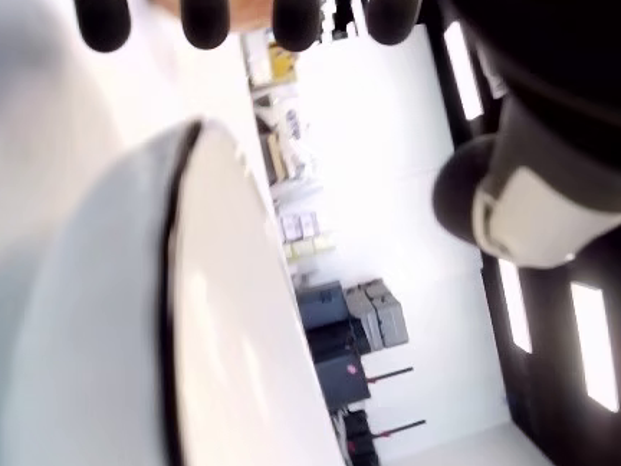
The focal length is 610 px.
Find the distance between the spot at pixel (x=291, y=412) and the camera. roughly 0.6 feet
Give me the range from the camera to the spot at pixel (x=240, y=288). roughly 0.5 feet
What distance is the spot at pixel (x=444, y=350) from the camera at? roughly 13.1 feet
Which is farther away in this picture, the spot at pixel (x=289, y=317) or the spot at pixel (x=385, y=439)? the spot at pixel (x=385, y=439)
